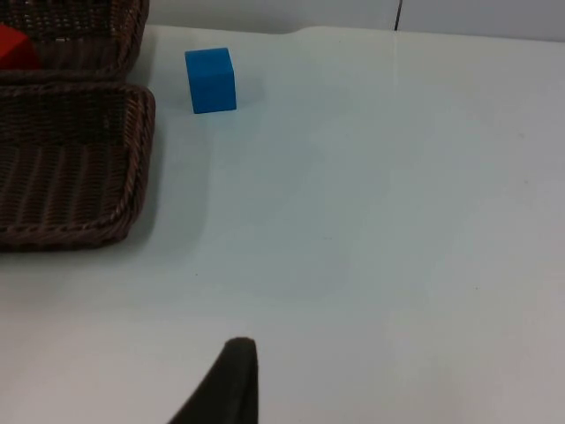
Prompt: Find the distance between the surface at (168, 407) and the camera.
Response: I'd estimate 0.391 m.

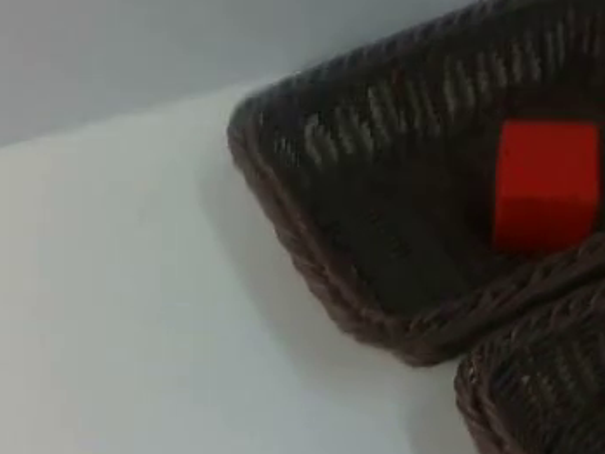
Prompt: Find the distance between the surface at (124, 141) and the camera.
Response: I'd estimate 0.692 m.

